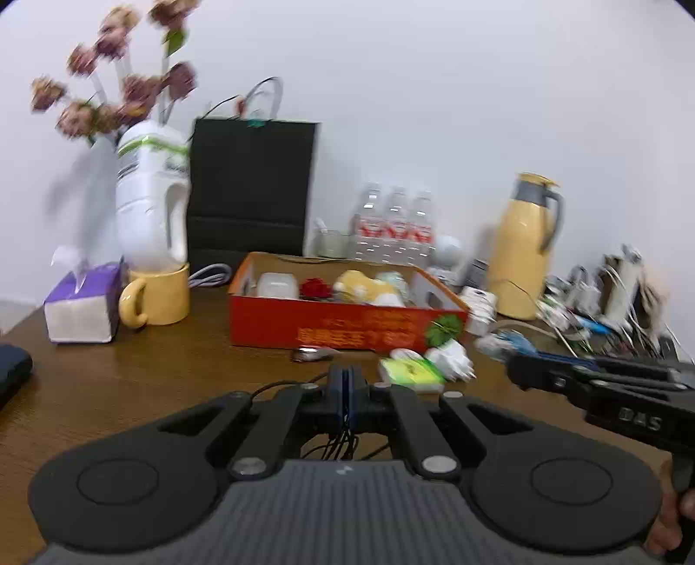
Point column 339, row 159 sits 68.1 cm from the camera.
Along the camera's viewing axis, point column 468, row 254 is 81.1 cm out.
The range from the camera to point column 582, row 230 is 84.2 cm.
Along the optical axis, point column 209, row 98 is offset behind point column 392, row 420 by 49.1 cm.
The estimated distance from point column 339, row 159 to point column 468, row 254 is 41.0 cm.
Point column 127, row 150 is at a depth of 34.3 cm.
